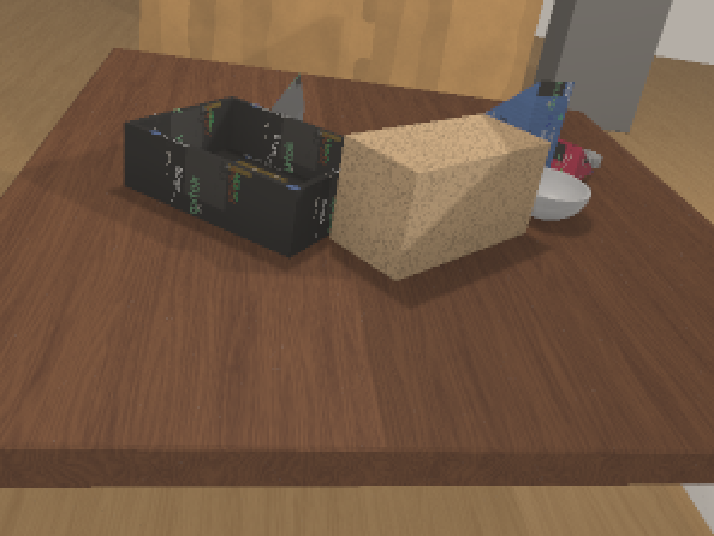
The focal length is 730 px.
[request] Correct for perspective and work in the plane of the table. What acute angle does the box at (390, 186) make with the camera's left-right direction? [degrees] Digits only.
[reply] 43
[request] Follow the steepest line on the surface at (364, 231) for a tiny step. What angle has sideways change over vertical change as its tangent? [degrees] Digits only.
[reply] 0
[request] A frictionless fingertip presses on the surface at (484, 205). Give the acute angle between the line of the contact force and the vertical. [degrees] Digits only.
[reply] 90
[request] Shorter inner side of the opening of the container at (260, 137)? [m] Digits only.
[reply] 0.123
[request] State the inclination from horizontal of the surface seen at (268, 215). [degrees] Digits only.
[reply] 90
